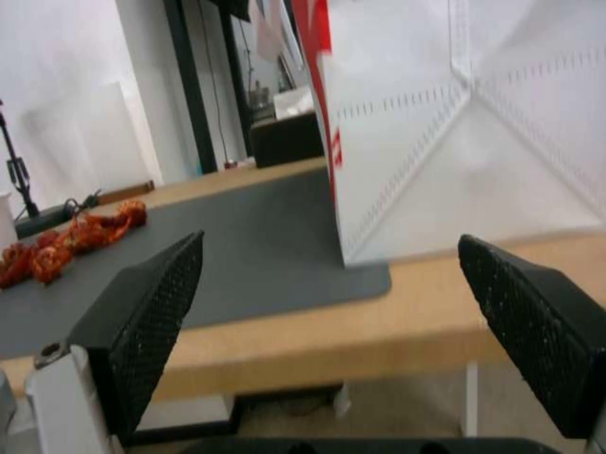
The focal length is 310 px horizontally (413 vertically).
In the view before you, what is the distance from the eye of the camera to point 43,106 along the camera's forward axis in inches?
33.93

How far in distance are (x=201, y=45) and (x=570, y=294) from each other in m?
1.227

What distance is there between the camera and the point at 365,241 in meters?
0.254

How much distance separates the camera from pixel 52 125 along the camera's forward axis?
2.872 feet

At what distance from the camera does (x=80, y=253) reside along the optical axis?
19.12 inches

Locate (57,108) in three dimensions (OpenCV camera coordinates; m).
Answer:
(-0.705, -0.266, 0.861)

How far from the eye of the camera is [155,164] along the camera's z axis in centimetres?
89.5

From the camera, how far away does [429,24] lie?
20.2 cm

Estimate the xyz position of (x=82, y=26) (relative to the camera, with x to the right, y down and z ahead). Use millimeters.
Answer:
(-591, -412, 800)

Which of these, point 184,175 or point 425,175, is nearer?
point 425,175

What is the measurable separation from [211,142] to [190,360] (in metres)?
0.954

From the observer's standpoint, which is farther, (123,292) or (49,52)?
(49,52)

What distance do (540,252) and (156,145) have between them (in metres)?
0.945

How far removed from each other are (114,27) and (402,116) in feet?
2.911

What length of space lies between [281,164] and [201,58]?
1.917ft

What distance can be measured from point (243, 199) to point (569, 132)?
0.446 m

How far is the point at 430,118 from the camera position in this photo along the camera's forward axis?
0.718ft

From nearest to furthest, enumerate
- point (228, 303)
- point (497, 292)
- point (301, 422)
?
point (497, 292) < point (228, 303) < point (301, 422)

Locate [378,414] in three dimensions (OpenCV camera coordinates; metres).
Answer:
(0.261, 0.484, 1.069)

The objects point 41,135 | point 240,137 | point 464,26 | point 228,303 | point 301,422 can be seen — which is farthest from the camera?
point 240,137

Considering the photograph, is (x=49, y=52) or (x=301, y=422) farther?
(x=301, y=422)

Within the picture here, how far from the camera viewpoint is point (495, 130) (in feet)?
0.706

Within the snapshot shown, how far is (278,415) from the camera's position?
3.759 feet
